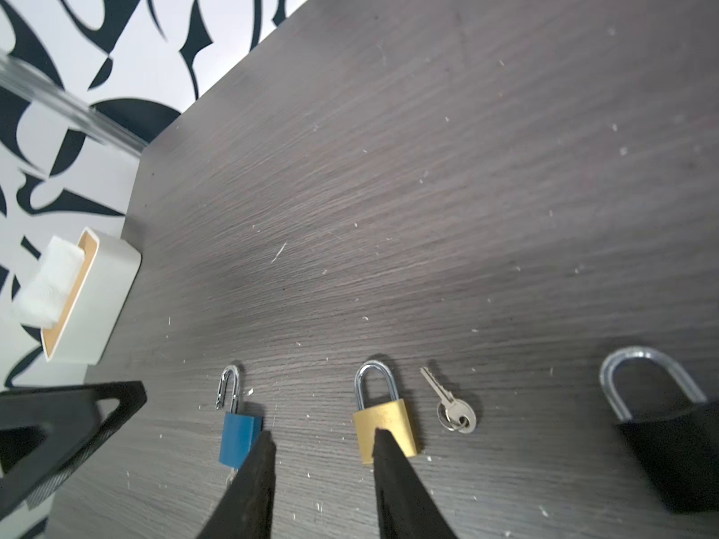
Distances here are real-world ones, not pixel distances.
Estimate the distance that separates the spot at pixel 169,264 and the spot at pixel 477,400.
401 millimetres
How long would a straight line from the brass padlock @ 390,416 to the loose key @ 450,410 be?
32 millimetres
Find the depth of the loose key @ 450,410.
167 millimetres
Q: distance between the spot at pixel 337,60 and the spot at pixel 41,249?
581 millimetres
I'd like to know how much farther the spot at pixel 41,249 is than the spot at pixel 592,254 from where the camera is.
310 millimetres
What's the depth to the spot at pixel 151,449?
293 millimetres
